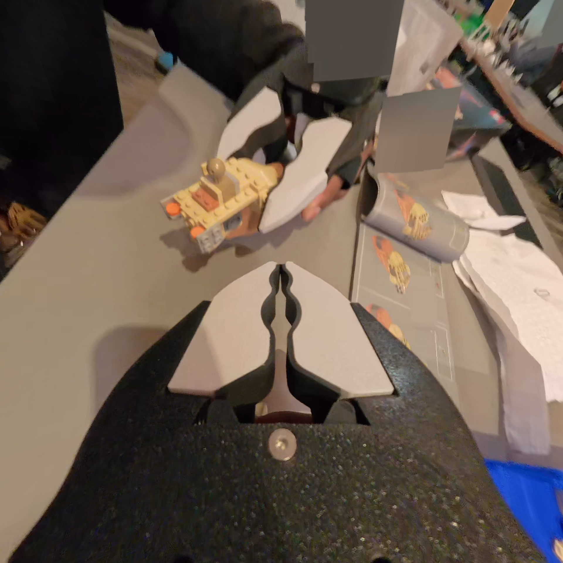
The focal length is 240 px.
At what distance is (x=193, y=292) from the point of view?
18.1 cm

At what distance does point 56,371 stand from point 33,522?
0.218 ft

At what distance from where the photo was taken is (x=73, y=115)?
0.20 m

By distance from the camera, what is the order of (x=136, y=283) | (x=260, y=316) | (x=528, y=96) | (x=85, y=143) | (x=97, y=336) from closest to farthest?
(x=260, y=316) → (x=97, y=336) → (x=136, y=283) → (x=85, y=143) → (x=528, y=96)

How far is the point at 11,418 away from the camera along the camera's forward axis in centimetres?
12.0

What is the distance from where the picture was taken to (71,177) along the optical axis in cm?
20.5

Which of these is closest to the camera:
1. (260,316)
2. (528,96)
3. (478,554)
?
(478,554)

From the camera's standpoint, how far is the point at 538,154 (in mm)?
2035

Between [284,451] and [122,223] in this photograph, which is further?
[122,223]

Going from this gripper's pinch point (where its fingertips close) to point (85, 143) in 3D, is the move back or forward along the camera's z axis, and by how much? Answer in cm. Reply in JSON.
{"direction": "forward", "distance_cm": 6.6}

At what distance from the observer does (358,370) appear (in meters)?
0.07

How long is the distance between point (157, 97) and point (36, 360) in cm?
27.2

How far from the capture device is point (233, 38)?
0.25 m

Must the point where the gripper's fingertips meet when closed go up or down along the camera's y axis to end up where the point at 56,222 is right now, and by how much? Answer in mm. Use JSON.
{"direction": "up", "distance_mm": 32}

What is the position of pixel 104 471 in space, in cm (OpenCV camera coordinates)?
(-3.6, 3.9, 4.9)

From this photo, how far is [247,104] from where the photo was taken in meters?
0.17

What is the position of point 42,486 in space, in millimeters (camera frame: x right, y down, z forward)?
(-116, 99, 114)

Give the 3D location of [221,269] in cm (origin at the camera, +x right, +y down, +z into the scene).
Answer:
(-5.0, -1.0, 19.7)

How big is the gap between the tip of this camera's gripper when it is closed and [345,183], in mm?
89

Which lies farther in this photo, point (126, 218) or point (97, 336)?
point (126, 218)

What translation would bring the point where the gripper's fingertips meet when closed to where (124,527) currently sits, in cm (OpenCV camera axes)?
(-2.6, 5.0, -10.5)

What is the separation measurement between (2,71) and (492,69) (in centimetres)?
329.9

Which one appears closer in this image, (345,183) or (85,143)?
(345,183)

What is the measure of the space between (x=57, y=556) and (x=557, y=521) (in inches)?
14.46

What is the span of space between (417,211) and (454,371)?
6.92 inches

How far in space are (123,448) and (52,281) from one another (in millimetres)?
154

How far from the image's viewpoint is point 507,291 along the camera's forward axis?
29.0 cm
